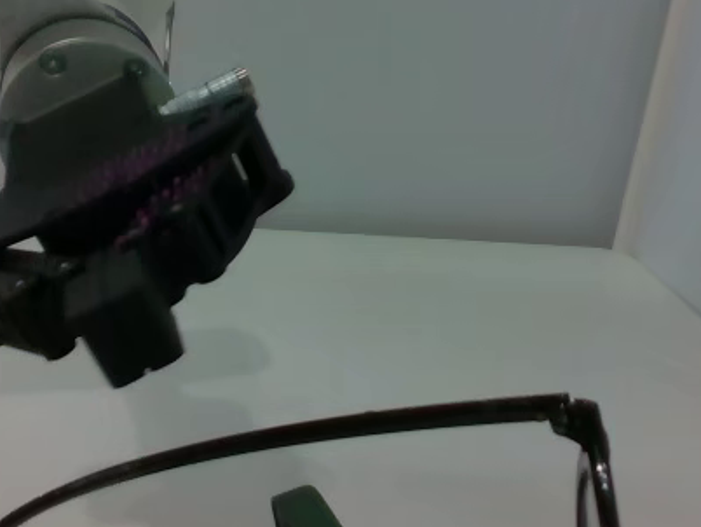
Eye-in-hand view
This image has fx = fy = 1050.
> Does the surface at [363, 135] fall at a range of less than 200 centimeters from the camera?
yes
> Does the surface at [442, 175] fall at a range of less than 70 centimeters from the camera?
no
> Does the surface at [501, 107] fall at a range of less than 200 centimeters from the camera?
yes
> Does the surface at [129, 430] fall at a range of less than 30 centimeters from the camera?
no
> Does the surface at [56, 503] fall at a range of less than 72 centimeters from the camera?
yes
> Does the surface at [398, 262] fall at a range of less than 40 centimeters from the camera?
no
